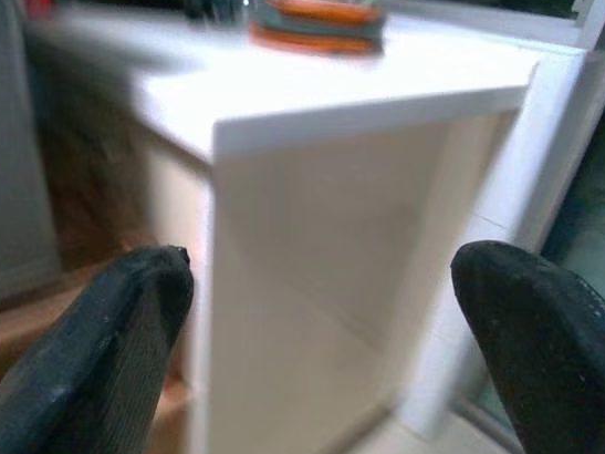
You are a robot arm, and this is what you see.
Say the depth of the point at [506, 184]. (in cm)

76.2 centimeters

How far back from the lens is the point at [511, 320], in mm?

81 millimeters

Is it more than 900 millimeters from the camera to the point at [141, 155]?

No

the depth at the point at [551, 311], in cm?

7.0 centimeters

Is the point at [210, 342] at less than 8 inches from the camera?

No

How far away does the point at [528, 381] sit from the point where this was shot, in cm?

7.7 centimeters

